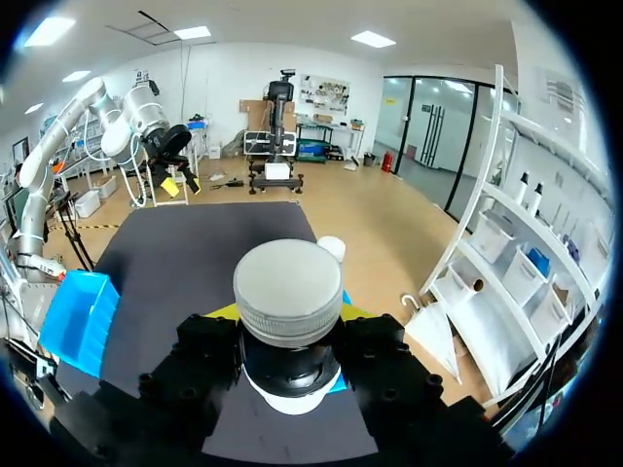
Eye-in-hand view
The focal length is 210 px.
How far is the spot at pixel (165, 80) from where the picture was taken? Reply in plain English. Answer: From where the picture was taken, the spot at pixel (165, 80) is about 8.7 feet away.
From the camera's point of view, how much farther is the spot at pixel (249, 55) than the spot at pixel (417, 220)? Reply in plain English. Answer: The distance from the camera to the spot at pixel (249, 55) exceeds that to the spot at pixel (417, 220) by 1.4 feet.
Distance of the grey cap located at (288, 291) from the lens? Reply in plain English. Answer: The camera sees the grey cap located at (288, 291) at a depth of 0.2 feet.
Is the spot at pixel (310, 313) more in the foreground than the spot at pixel (156, 113)? Answer: yes
how far away is the grey cap located at (288, 291) from the spot at pixel (391, 150)
Reply in plain English. Answer: The real-world distance between the spot at pixel (391, 150) and the grey cap located at (288, 291) is approximately 15.6 feet.
What is the Euclidean distance between the spot at pixel (165, 80) and the spot at pixel (310, 313)? Reply in plain English. Answer: The 3D distance between the spot at pixel (165, 80) and the spot at pixel (310, 313) comes to 15.7 feet.
Depth comparison between the spot at pixel (391, 150) and the spot at pixel (124, 199): which is farther? Reply in plain English. Answer: Of the pair the spot at pixel (391, 150) and the spot at pixel (124, 199), the one farther out is the spot at pixel (391, 150).
